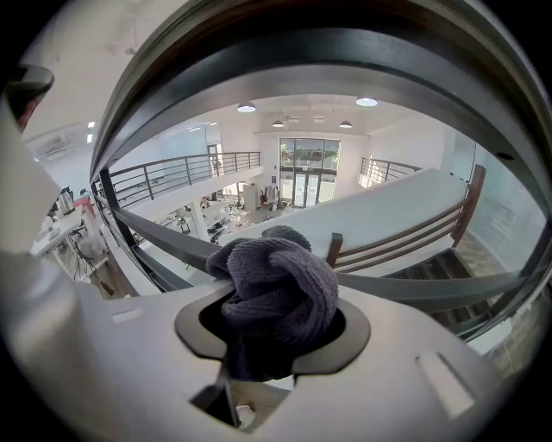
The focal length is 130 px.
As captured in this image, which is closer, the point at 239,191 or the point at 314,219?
the point at 314,219

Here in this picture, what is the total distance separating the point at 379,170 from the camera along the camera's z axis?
3503mm

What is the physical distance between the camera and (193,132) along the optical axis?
14.235 feet

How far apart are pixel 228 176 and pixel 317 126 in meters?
4.426

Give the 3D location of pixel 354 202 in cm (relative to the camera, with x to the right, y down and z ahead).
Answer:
(85.4, -16.3, 127.3)

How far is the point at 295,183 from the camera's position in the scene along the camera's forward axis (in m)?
7.058

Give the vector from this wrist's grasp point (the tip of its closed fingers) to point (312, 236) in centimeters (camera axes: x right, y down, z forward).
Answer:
(49.0, 18.0, 150.2)

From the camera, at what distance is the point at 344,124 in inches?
148.41

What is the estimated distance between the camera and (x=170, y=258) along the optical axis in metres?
4.296

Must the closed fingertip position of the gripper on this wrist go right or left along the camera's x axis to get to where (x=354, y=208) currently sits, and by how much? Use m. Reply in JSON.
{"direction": "right", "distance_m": 0.883}

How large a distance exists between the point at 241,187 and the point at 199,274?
5915mm

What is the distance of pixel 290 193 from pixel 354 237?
6.216m

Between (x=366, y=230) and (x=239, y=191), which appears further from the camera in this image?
(x=239, y=191)

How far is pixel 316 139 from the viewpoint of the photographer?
18.562 feet

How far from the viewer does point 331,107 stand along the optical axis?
13.174 feet

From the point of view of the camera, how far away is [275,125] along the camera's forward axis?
461.3cm

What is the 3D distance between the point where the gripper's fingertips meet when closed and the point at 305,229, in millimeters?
1548

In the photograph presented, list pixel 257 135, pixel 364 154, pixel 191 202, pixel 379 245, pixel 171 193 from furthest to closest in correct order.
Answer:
pixel 257 135
pixel 364 154
pixel 191 202
pixel 171 193
pixel 379 245

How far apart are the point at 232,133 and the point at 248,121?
4.427 ft

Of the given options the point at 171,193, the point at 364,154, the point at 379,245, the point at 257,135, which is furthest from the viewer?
the point at 257,135

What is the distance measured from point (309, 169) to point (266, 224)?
18.758 ft

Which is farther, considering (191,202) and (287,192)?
(287,192)

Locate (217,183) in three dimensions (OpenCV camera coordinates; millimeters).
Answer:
(-1855, -1121, 4025)

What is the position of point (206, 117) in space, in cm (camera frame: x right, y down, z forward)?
(-210.0, -309.3, 320.3)

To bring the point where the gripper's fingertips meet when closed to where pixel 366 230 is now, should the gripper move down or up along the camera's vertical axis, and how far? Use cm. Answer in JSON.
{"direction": "down", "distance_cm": 10.3}

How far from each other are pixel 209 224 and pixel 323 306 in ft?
15.341

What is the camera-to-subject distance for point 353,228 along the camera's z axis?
138.6cm
